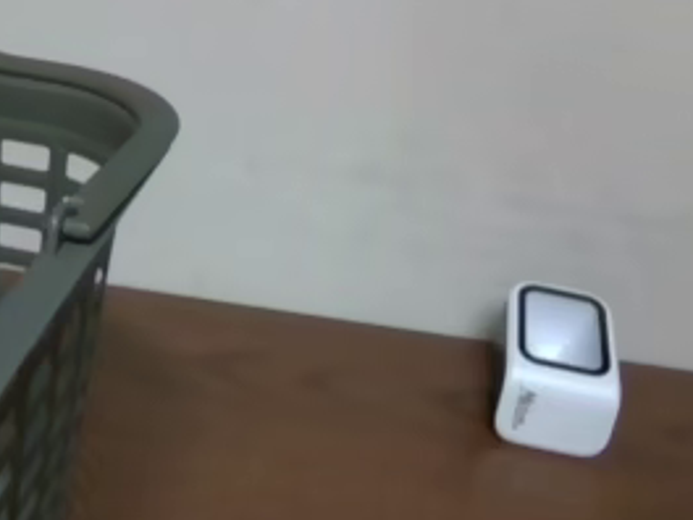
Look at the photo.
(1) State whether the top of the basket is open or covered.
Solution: The top of the basket is open.
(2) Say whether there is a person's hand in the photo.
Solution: No, there isn't.
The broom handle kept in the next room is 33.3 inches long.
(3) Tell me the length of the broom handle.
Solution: The broom handle is 33.3 inches long.
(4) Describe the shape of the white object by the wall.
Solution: It is a box shape with rounded corners.
(5) Need depth of the spot near (563, 368) from the camera. No need to be exact.
Solution: The spot near (563, 368) sits about 654 millimeters away.
(6) Does the camera see the point at (631, 508) at a greater distance than the point at (678, 392)? Reply YES or NO.
Solution: NO
